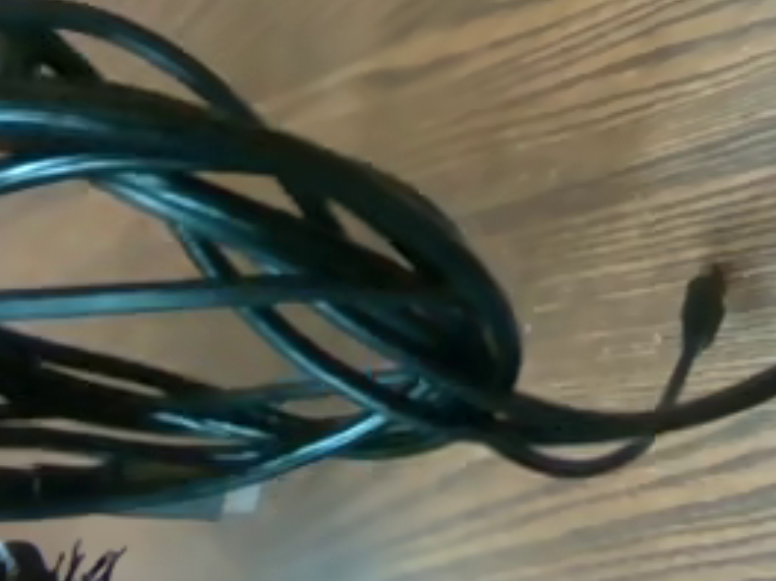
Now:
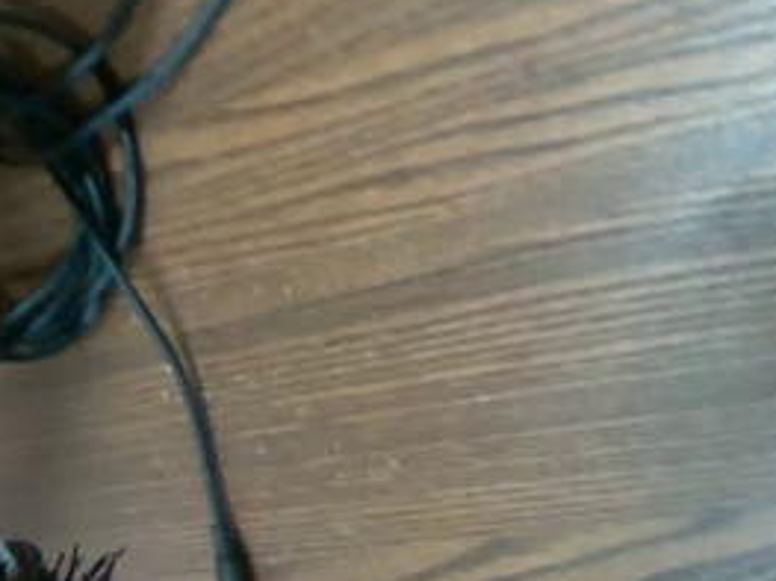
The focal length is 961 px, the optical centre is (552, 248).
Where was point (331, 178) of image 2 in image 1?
[594, 62]
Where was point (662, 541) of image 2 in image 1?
out of view
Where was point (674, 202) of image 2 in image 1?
out of view
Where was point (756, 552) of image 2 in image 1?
out of view
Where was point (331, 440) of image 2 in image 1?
[596, 317]
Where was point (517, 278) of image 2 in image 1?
out of view
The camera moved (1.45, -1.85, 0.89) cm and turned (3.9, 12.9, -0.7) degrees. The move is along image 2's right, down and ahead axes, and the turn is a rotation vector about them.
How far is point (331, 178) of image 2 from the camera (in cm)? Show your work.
Match in image 1: (594, 62)
Lens distortion: small
Corrected for the turn = (594, 62) rotated by (-3.9, -12.9, 0.7) degrees = (378, 126)
Shift in y = 126 − 178 = -52 px
Pixels from centre = 126 − 248 = -122 px
Depth = (focal length × move down − pixels from centre × move ahead) ÷ shift = (961 × (-1.85) − (-122) × 0.89) ÷ (-52) = (-1777.85 − (-108.58)) ÷ (-52) = -1669.27 ÷ (-52) = 32.1 cm
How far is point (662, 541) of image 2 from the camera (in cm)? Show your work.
Match in image 1: out of view, so can't triangulate
Depth ≈ 29.3 cm
